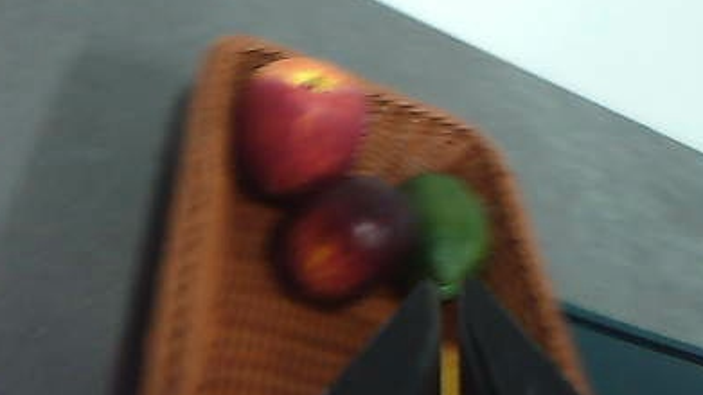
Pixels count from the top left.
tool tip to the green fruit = 30.5 cm
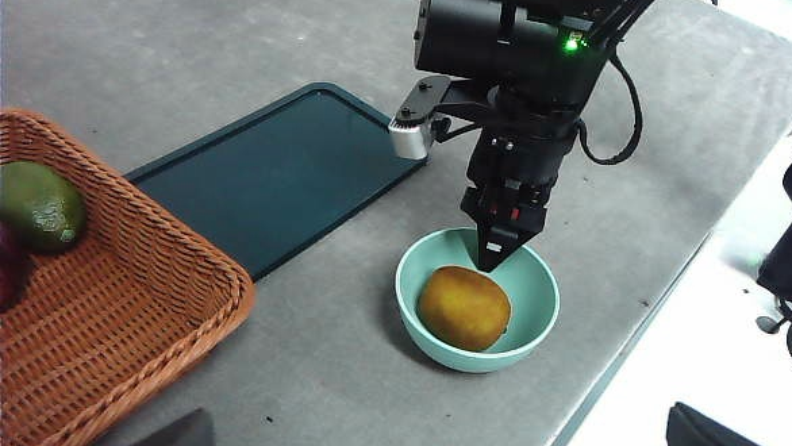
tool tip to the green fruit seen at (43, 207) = 42.3 cm
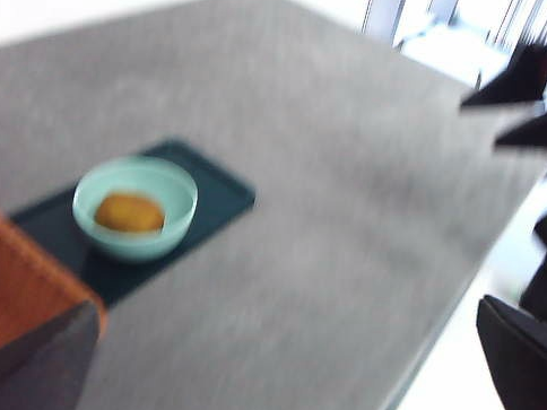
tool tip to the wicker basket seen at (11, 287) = 41.7 cm
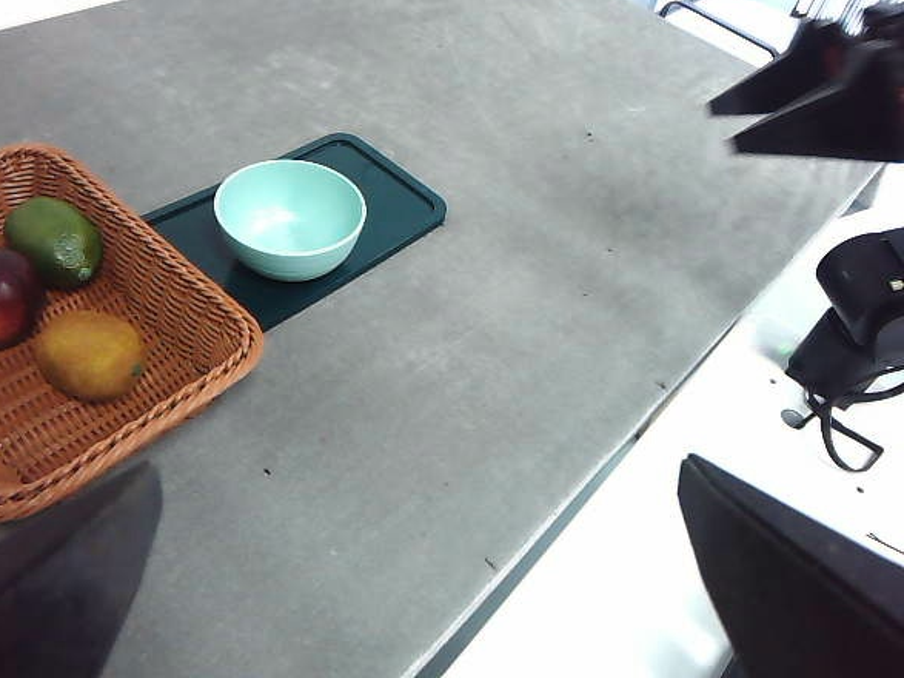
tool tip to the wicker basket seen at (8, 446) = 41.9 cm
